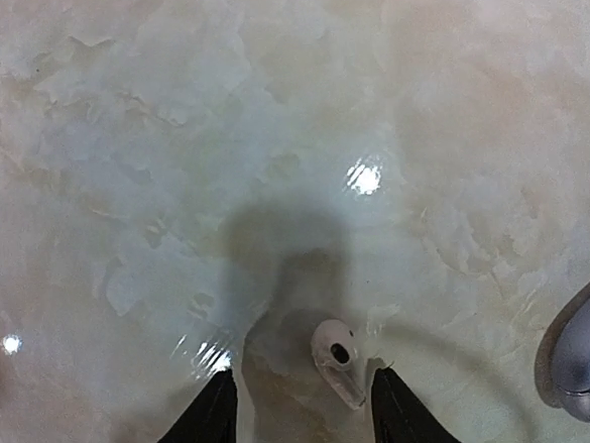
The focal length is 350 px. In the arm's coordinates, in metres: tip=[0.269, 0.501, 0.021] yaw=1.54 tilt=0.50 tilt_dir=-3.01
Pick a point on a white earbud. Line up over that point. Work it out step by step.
White earbud: pixel (335, 352)
Going straight down, the gripper lands at: (306, 374)
Error right in the image: about 0.010 m
Error up in the image: about 0.009 m
Image right, in the arm's axes = (cos(yaw), sin(yaw)) = (cos(1.54), sin(1.54)) = (0.031, 1.000)
Image up, in the arm's axes = (-sin(yaw), cos(yaw)) = (-1.000, 0.031)
Move = error right * image right + error up * image up = 0.010 * (0.031, 1.000) + 0.009 * (-1.000, 0.031) = (-0.009, 0.010) m
Target = tip + move = (0.269, 0.501) + (-0.009, 0.010) = (0.260, 0.511) m
Length of the move = sqrt((-0.009)^2 + 0.010^2) = 0.013 m
Lined up before the move (within 0.02 m)? 0.013 < 0.02, so yes
